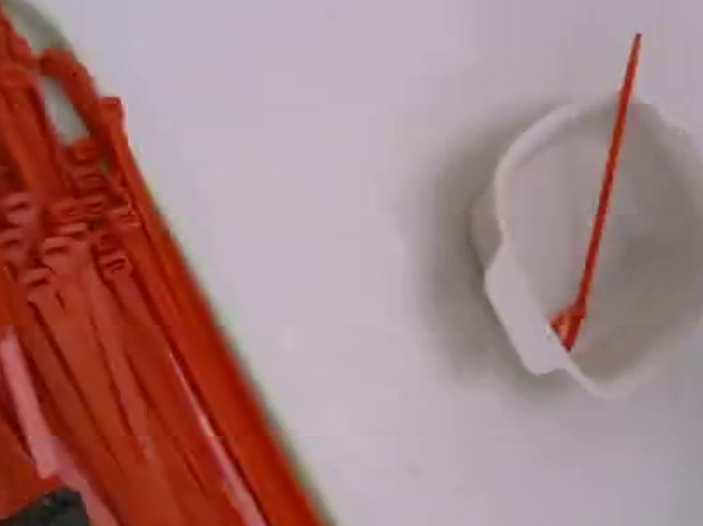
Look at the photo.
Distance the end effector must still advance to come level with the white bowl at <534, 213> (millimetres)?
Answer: 293 mm
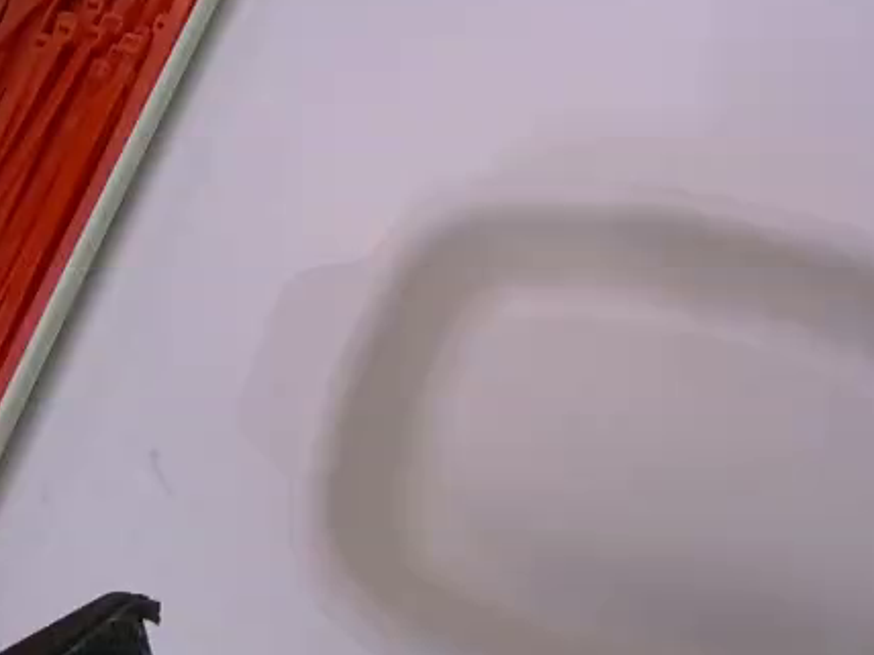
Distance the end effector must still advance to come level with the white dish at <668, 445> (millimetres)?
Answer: 139 mm
